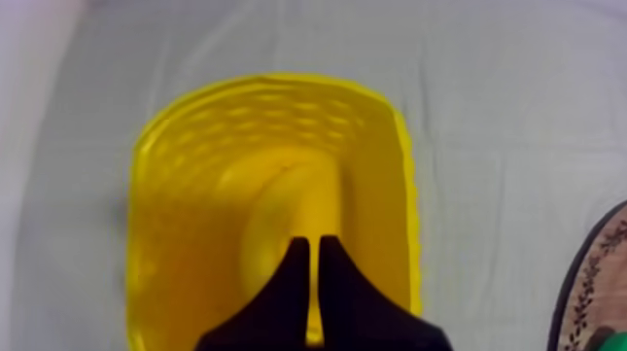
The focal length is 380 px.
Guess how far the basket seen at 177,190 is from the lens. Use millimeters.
It's roughly 304 mm from the lens.
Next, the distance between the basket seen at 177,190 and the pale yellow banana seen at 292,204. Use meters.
Approximately 0.106 m.
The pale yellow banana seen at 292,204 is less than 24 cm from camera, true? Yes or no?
No.
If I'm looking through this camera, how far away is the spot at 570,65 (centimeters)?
38.2 cm.
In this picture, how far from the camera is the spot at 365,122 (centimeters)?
Around 27.7 cm.
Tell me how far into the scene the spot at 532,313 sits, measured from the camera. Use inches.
12.1 in.
